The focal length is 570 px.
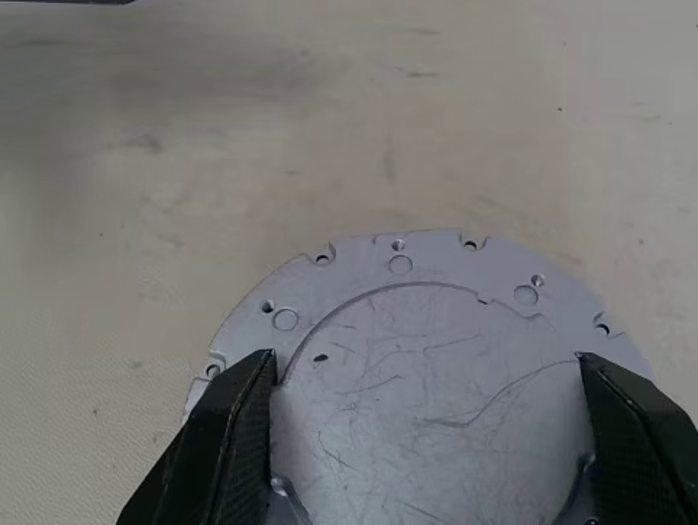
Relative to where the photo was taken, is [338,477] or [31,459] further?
[31,459]

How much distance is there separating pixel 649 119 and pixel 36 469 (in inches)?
7.46

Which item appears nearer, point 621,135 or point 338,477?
point 338,477

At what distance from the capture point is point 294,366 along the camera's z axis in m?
0.103

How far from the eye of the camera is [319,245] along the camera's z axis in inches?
6.08

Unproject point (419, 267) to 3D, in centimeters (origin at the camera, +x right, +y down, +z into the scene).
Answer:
(1.4, 0.1, 11.4)

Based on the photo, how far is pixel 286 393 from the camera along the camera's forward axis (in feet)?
0.328

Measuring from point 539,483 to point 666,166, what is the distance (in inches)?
4.60

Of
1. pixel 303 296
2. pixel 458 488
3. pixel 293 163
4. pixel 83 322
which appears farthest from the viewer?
pixel 293 163

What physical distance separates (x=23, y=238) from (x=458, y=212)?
0.385ft

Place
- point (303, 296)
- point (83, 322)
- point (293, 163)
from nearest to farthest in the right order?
point (303, 296) < point (83, 322) < point (293, 163)

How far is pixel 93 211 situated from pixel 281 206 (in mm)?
51

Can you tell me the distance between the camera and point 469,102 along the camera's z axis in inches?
7.06

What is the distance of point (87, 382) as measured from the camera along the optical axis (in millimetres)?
132

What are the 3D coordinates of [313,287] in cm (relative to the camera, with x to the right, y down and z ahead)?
(-0.7, 0.5, 11.3)

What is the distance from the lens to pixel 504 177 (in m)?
0.164

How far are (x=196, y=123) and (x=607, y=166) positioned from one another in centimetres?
12.2

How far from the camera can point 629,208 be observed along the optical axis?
15.7cm

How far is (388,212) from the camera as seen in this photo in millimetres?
159

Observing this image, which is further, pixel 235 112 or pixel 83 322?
pixel 235 112

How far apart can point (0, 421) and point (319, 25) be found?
0.152 m

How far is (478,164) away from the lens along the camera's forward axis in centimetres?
16.7

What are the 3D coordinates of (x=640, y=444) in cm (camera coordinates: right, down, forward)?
(4.0, 2.5, 7.6)
